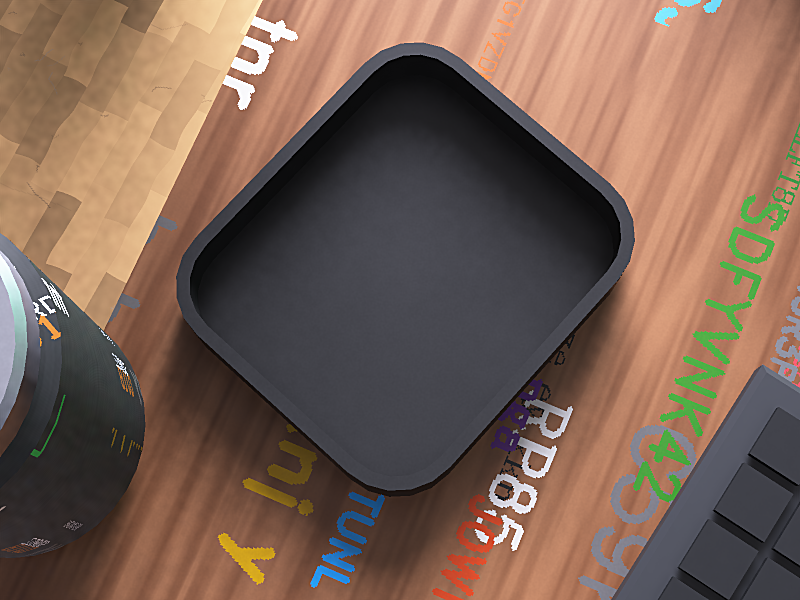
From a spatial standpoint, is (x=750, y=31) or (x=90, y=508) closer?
(x=90, y=508)

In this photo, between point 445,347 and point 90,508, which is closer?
point 90,508

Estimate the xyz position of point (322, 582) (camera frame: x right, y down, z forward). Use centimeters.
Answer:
(-2.2, 8.2, 41.5)

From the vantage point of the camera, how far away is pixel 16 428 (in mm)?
307

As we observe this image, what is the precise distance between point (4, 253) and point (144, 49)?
14.7cm

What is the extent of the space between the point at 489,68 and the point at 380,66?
0.039 meters

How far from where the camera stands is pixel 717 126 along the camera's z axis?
0.445 metres

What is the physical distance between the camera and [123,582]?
0.415m

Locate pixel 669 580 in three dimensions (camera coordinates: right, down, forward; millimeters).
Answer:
(75, 78, 400)

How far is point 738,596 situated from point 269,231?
17.3 cm

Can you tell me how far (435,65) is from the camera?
1.428ft

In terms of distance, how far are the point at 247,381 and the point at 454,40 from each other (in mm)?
128

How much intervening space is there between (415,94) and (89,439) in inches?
6.14

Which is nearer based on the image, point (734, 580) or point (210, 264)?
point (734, 580)

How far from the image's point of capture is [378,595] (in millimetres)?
414

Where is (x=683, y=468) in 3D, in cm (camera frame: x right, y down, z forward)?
(8.3, 4.9, 42.1)

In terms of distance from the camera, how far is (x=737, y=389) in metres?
0.426

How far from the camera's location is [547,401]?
426mm

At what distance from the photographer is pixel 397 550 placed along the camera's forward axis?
41.7 cm

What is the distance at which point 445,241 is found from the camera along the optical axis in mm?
434

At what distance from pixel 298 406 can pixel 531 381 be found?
0.228 ft
